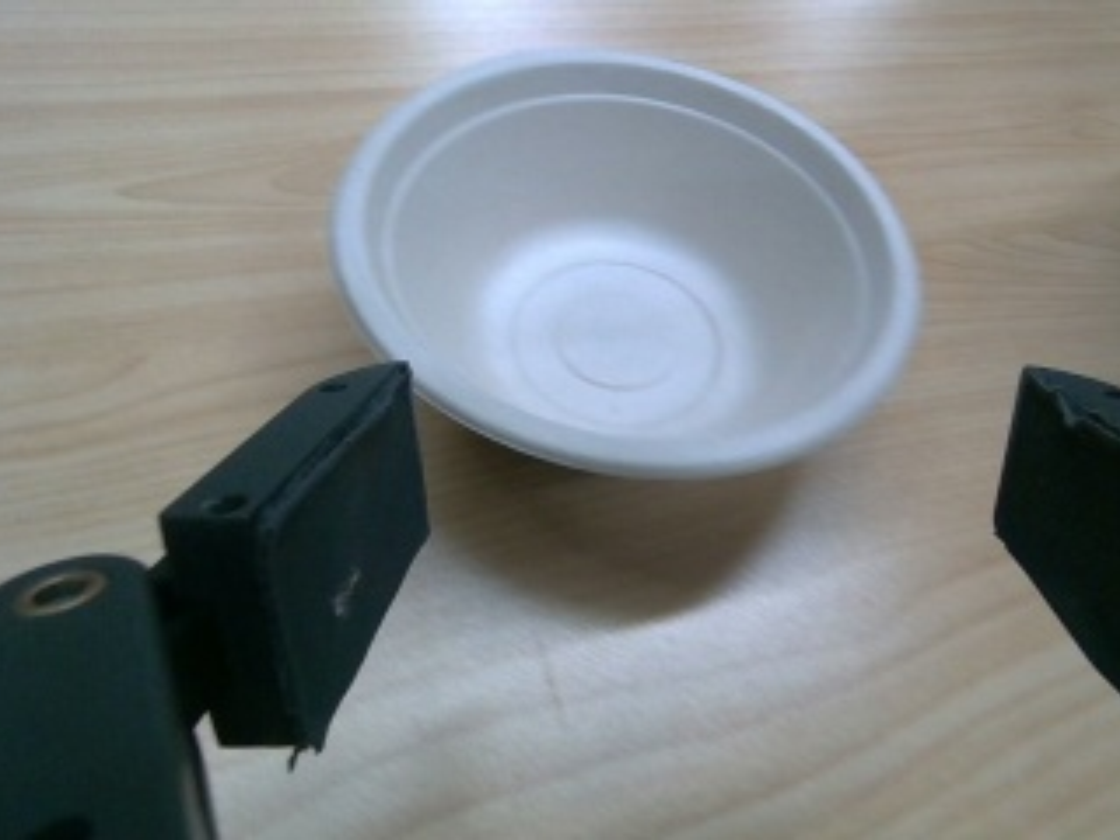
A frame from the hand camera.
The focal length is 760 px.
Question: need width of the white bowl at pixel 624,264
Reply in plain English.
Answer: It's about 12.7 centimetres across.

Question: Depth to the white bowl at pixel 624,264, please. Reply in plain English.
Answer: I'd estimate 21.8 centimetres.

